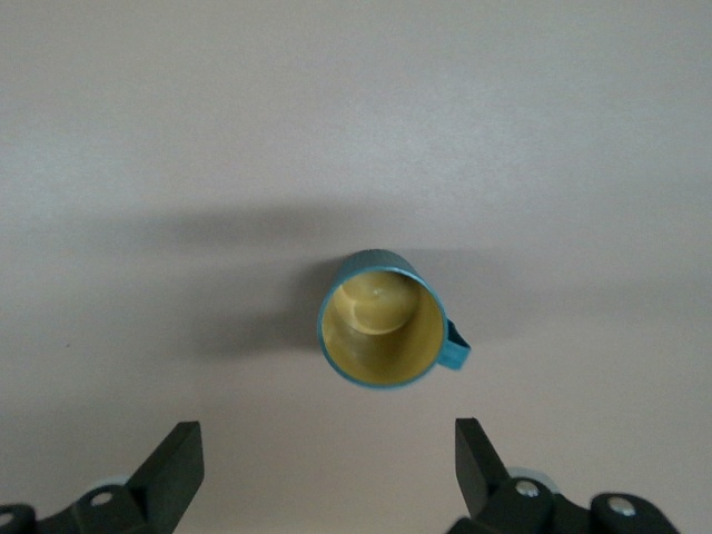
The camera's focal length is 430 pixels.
The side offset from the fingertips to the cup works out to 35 mm right.
The photo places the cup at a depth of 372 mm.
